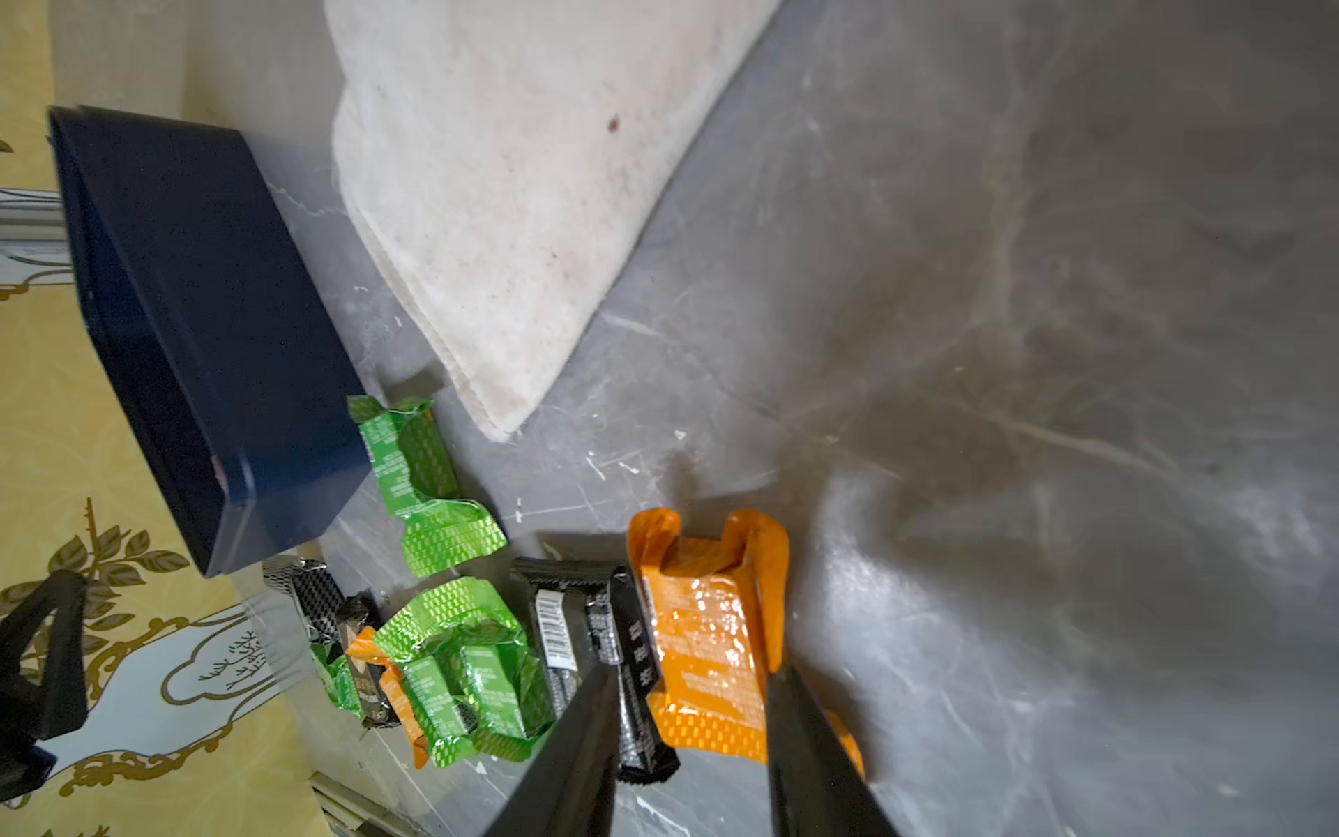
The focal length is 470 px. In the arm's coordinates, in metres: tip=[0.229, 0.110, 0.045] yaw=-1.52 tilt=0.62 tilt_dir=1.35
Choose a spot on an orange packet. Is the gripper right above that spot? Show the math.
Orange packet: at (710, 637)
Spot straight below the gripper: (738, 621)
Error right in the image ~ -0.008 m
Error up in the image ~ -0.009 m
Image right, in the arm's axes = (cos(yaw), sin(yaw)) = (cos(-1.52), sin(-1.52)) = (0.051, -0.999)
Image up, in the arm's axes = (-sin(yaw), cos(yaw)) = (0.999, 0.051)
Move = error right * image right + error up * image up = -0.008 * (0.051, -0.999) + (-0.009) * (0.999, 0.051) = (-0.009, 0.008) m
New position = tip + move = (0.229, 0.110) + (-0.009, 0.008) = (0.220, 0.118) m
Distance to move = sqrt((-0.009)**2 + 0.008**2) = 0.012 m
Lined up (within 0.02 m)? 0.012 < 0.02, so yes
